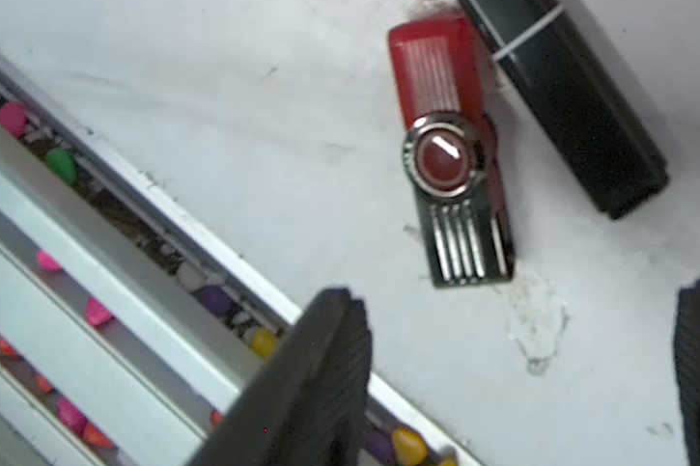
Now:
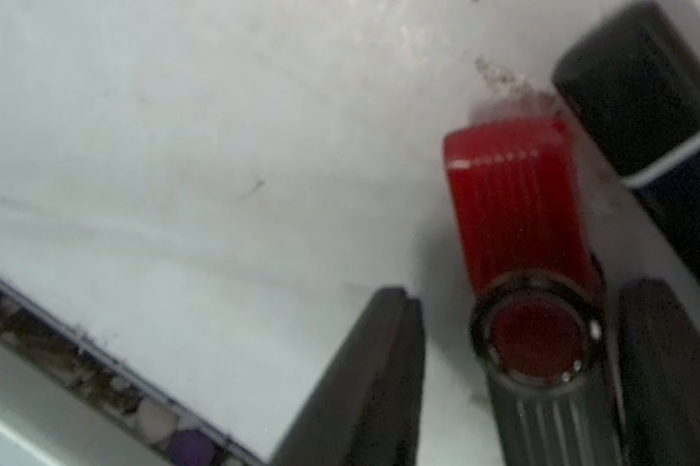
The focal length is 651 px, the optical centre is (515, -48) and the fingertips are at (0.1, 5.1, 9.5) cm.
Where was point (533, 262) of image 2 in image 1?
[439, 112]
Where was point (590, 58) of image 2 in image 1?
out of view
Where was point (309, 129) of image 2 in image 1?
[306, 32]
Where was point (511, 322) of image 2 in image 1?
[427, 148]
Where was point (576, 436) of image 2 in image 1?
[470, 235]
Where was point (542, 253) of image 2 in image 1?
[444, 106]
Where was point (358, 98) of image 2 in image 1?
[338, 10]
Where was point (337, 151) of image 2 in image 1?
[323, 47]
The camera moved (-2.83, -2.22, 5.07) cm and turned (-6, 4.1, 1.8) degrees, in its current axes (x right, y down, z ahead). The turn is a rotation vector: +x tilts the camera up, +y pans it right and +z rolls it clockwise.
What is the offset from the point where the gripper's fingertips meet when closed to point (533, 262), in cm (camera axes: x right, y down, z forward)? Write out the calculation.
Match in image 1: (439, 112)
Lens distortion: small
Without the rotation = (439, 112) rotated by (6, -4.1, -1.8) degrees = (397, 46)
Parallax in y = 46 - 262 = -216 px
Pixels from centre = 46 - (-48) = 94 px
Depth = (focal length * move down - pixels from centre * move ahead) / parallax = (651 * (-2.22) - 94 * 5.07) / (-216) = (-1445.22 - 476.58) / (-216) = -1921.8 / (-216) = 8.9 cm
Right of the camera: about 0.3 cm
Down from the camera: about 4.0 cm
From the fingertips = (right, down, depth) - fingertips = (0.3, 4.0, 8.9) - (0.1, 5.1, 9.5) = (0.2, -1.1, -0.6) cm
Would closing now pinch that exact spot? maybe
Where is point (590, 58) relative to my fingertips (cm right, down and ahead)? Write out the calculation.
Match in image 1: out of view, so can't triangulate
Depth: about 8.3 cm
Right of the camera = (x - centre x) * depth / focal length = (590 - 515) * 8.3 / 651 = 1.0 cm
Down from the camera = (y - centre y) * depth / focal length = (58 - (-48)) * 8.3 / 651 = 1.4 cm
From the fingertips = (right, down, depth) - fingertips = (1.0, 1.4, 8.3) - (0.1, 5.1, 9.5) = (0.9, -3.7, -1.2) cm
Would closing now pinch that exact spot? no
